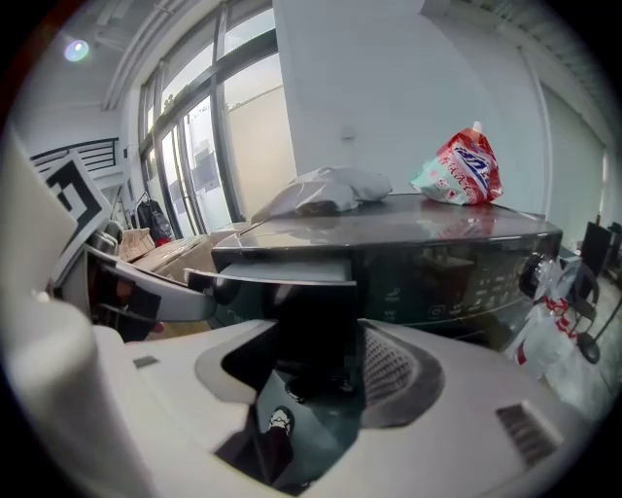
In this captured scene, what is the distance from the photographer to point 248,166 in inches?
52.40

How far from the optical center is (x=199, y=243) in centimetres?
50.8

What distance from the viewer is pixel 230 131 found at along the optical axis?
1.213 m

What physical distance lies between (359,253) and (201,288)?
0.149 metres

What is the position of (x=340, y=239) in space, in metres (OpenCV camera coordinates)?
(0.023, -0.008, 0.142)

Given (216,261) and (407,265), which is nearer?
(407,265)

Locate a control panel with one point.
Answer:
(457,276)

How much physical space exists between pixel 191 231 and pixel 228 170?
1218 millimetres

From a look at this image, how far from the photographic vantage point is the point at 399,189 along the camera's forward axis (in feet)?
2.744

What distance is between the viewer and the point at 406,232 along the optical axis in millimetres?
132

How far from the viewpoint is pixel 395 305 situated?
132mm

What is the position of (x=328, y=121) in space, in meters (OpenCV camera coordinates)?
(0.067, -0.816, 0.771)

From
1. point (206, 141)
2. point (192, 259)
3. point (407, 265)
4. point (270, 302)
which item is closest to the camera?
point (270, 302)

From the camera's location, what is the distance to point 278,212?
336 millimetres

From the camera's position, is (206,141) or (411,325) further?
(206,141)

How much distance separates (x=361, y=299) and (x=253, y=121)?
5.859ft

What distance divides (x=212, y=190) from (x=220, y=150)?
0.500 meters

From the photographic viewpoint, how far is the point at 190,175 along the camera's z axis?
149.6 centimetres
